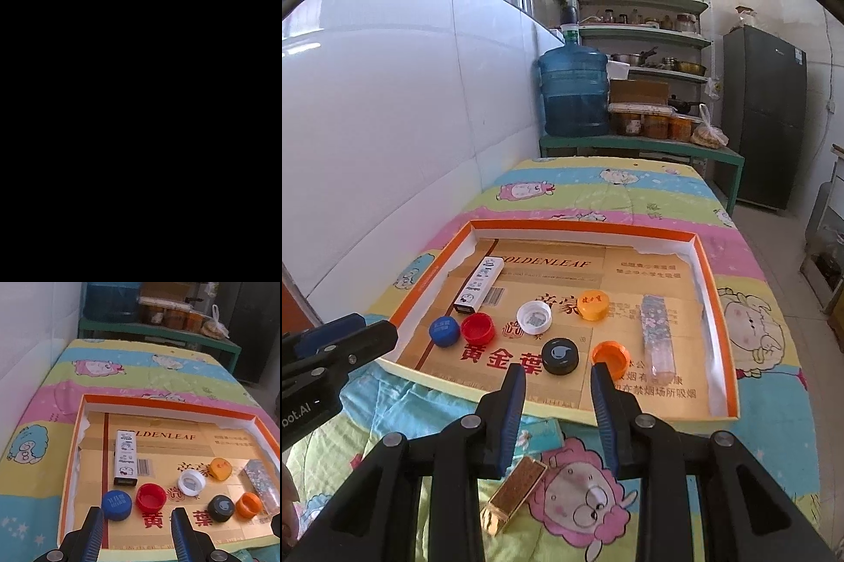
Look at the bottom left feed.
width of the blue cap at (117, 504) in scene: 3.0 cm
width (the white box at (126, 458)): 2.5 cm
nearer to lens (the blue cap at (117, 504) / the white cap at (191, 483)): the blue cap
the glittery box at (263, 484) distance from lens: 25.9 cm
